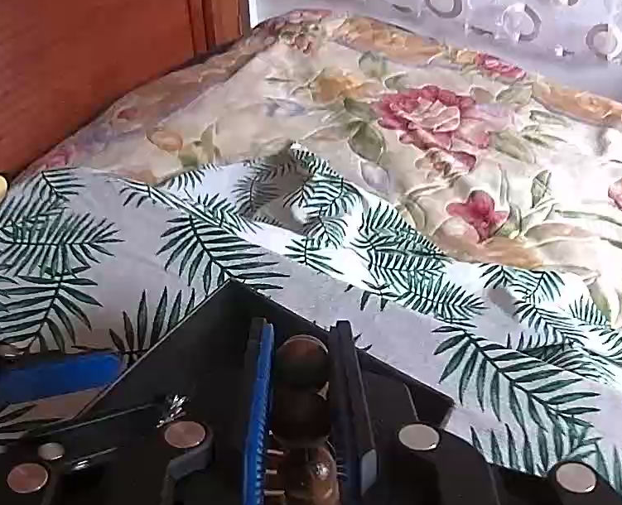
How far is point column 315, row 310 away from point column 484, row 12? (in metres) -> 1.839 m
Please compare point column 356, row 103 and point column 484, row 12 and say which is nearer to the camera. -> point column 356, row 103
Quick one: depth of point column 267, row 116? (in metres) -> 0.987 m
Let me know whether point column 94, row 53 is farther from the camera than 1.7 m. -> nope
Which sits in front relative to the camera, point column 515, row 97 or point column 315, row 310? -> point column 315, row 310
